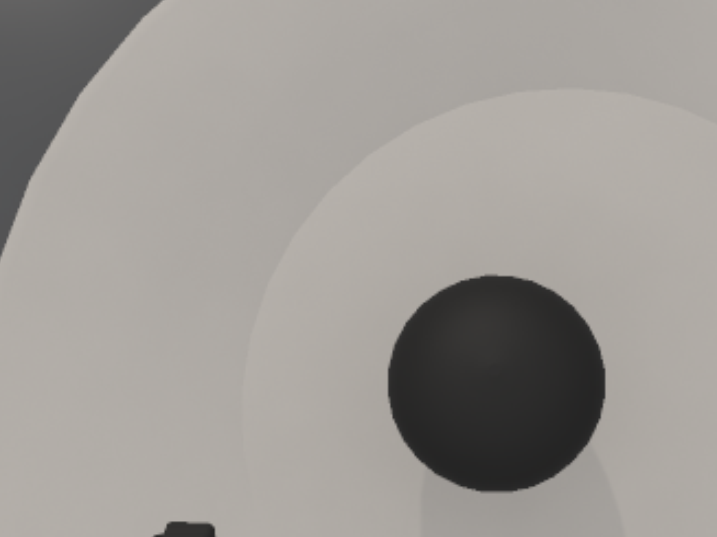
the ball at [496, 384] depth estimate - 20.7 cm
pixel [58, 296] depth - 25.2 cm
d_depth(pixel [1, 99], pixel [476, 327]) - 7.2 cm
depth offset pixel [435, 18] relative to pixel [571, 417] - 5.1 cm
